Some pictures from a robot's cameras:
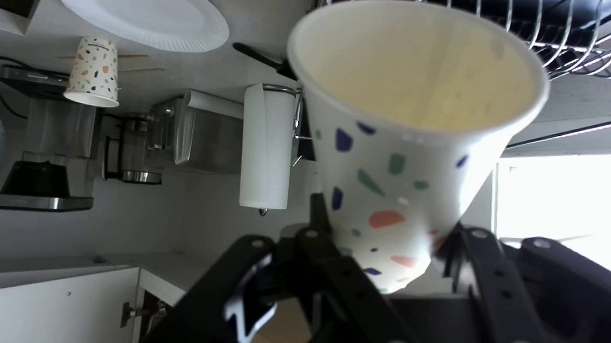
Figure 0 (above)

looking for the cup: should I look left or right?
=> Left
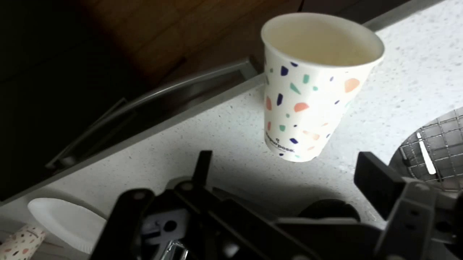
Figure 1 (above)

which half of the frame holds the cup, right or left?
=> Right
